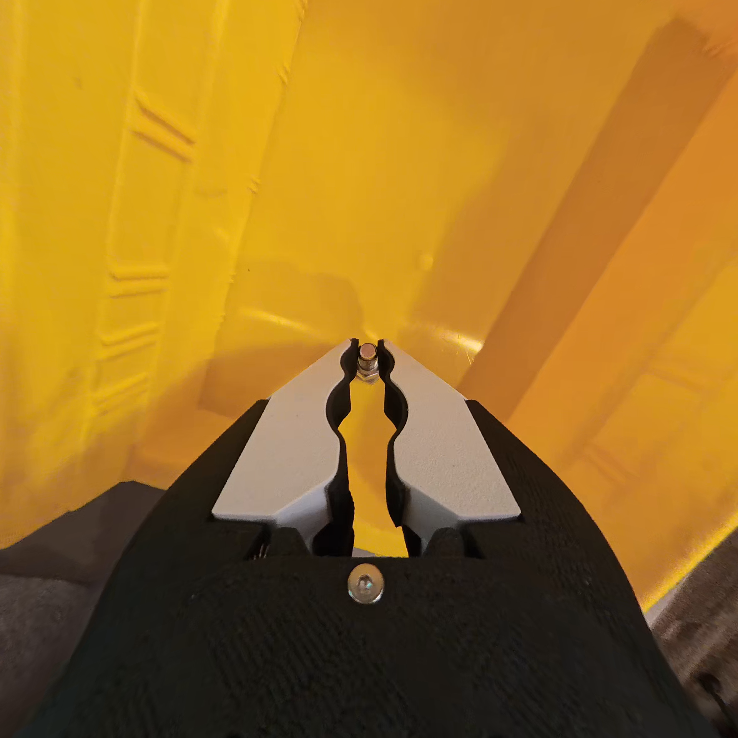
Relative to the camera, the spot at pixel 89,310 sits at a depth of 3.7 inches.
Looking at the spot at pixel 152,515 and the spot at pixel 247,341, the camera sits closer to the spot at pixel 152,515.
The depth of the spot at pixel 223,415 is 7.7 inches.
Of the spot at pixel 695,669 and the spot at pixel 155,279, the shallower in depth is the spot at pixel 155,279.
The 3D distance between the spot at pixel 247,341 and the spot at pixel 155,279 comes to 2.7 inches.
The z-distance from the camera to the spot at pixel 66,366 is 3.7 inches.
